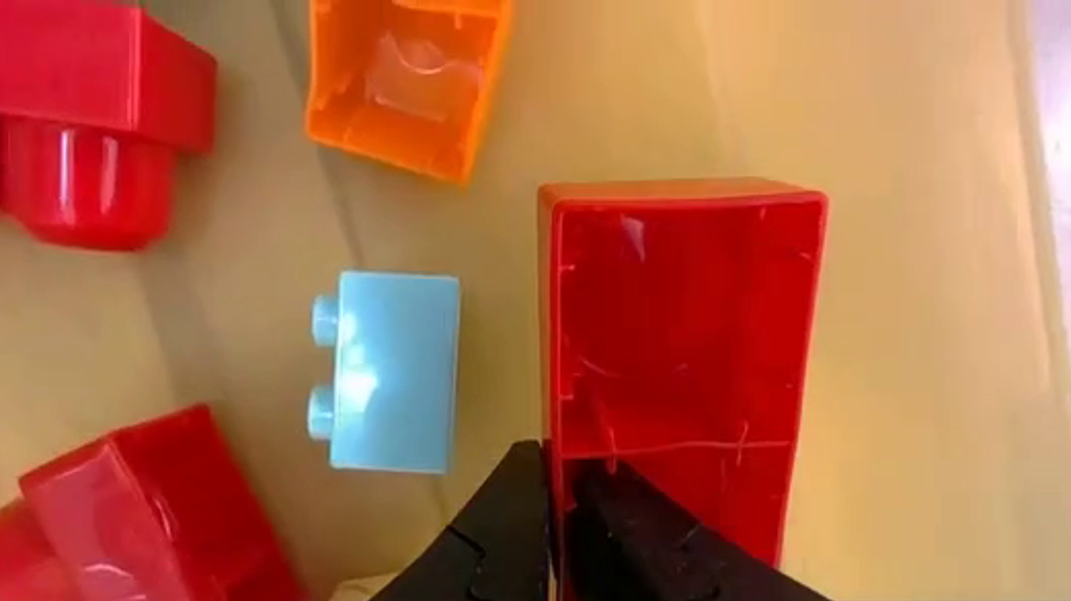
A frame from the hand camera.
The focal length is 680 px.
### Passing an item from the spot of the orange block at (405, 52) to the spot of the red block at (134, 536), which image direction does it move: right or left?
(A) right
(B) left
B

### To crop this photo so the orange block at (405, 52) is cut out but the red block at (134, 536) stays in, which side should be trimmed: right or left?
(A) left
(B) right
B

